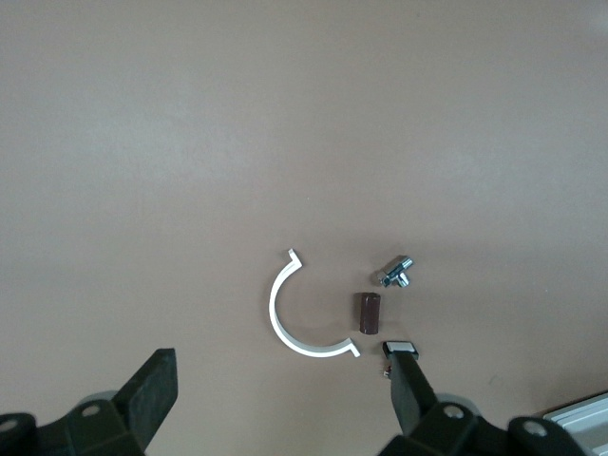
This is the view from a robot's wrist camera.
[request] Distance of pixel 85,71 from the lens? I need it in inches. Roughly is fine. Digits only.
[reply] 21
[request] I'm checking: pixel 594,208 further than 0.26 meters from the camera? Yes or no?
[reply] yes
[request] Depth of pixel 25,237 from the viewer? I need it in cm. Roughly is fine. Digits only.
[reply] 55
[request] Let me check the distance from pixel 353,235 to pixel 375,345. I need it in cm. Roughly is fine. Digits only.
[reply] 19
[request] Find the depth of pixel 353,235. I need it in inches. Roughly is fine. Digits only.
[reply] 23
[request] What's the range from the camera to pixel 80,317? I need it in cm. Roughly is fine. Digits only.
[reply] 57
